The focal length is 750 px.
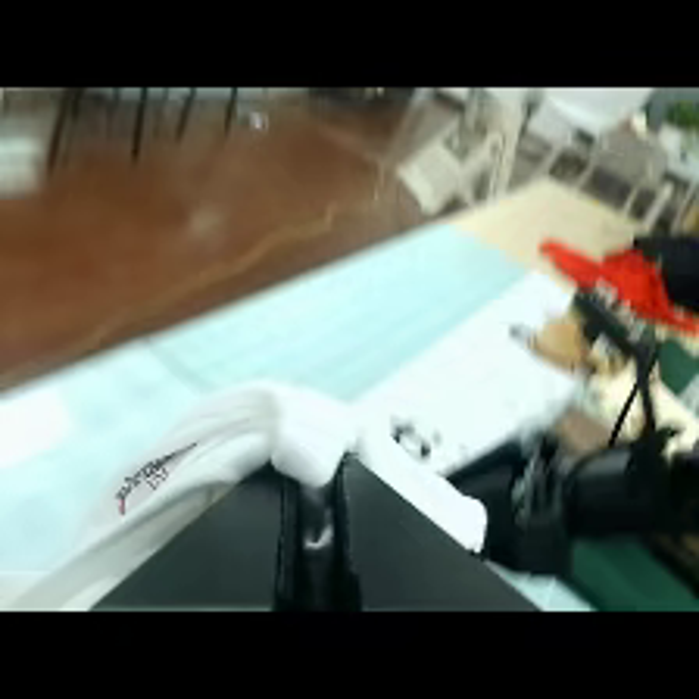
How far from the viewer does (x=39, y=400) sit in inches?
32.63

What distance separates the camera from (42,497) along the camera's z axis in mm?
732

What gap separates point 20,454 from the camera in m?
0.764

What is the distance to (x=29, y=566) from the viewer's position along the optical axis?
670 mm

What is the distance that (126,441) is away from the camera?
32.61 inches

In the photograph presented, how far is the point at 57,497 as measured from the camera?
0.738 metres

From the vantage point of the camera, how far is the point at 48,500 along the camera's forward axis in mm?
731

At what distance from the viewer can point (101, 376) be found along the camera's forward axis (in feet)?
2.945

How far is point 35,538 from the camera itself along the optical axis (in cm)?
69.5
